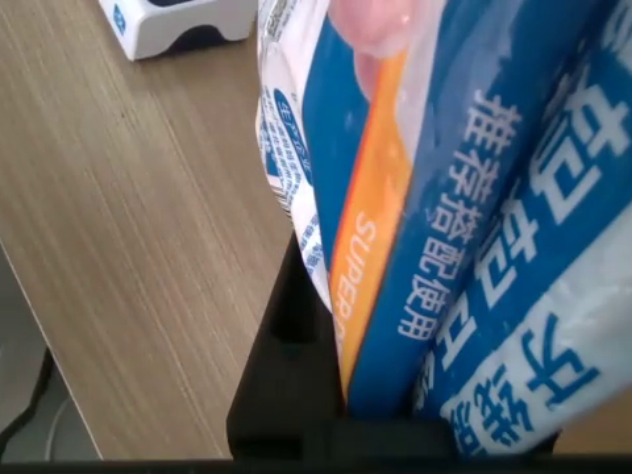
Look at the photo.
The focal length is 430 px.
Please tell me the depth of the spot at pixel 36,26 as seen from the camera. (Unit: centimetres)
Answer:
That's 32.4 cm.
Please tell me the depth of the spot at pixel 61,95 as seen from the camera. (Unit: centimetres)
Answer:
That's 32.1 cm.
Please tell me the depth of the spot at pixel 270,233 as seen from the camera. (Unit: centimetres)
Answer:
That's 36.7 cm.
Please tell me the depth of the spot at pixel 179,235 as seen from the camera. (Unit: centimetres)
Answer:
That's 33.4 cm.
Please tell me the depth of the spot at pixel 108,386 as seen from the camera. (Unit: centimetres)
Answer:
That's 29.2 cm.
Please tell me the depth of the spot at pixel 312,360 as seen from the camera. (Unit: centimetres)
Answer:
That's 7.6 cm.
